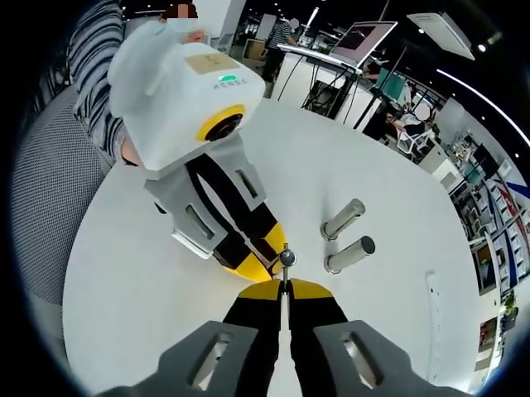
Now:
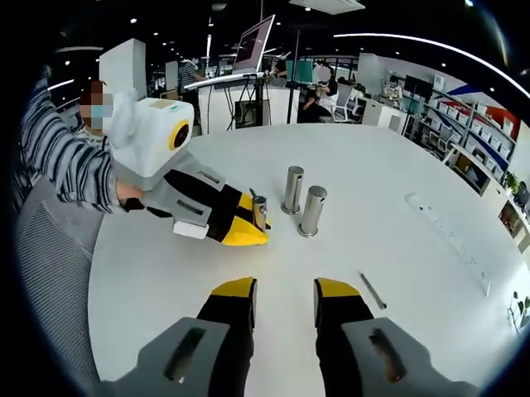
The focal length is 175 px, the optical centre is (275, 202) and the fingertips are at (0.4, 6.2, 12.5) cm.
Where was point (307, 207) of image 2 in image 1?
[347, 250]
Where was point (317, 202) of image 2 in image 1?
[361, 254]
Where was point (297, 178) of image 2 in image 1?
[355, 215]
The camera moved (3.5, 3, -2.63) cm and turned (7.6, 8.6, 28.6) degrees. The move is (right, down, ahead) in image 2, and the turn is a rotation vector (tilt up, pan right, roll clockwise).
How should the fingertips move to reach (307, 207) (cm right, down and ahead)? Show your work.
Same point in image 1: (347, 250)
Lens distortion: too large to triangulate
Depth by eye ~ 19.3 cm
Right of the camera ~ 3.5 cm
Down from the camera ~ 0.7 cm
From the fingertips = (right, down, depth) - fingertips = (3.5, 0.7, 19.3) - (0.4, 6.2, 12.5) = (3.1, -5.5, 6.8) cm
Between the fingers? no
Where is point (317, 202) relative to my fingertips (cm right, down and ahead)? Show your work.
Same point in image 1: (361, 254)
Lens distortion: too large to triangulate
Depth by eye ~ 18.0 cm
Right of the camera = (x - centre x) * depth / focal length = (317 - 275) * 18.0 / 175 = 4.3 cm
Down from the camera = (y - centre y) * depth / focal length = (202 - 202) * 18.0 / 175 = 0.0 cm
From the fingertips = (right, down, depth) - fingertips = (4.3, 0.0, 18.0) - (0.4, 6.2, 12.5) = (3.9, -6.2, 5.5) cm
Between the fingers? no
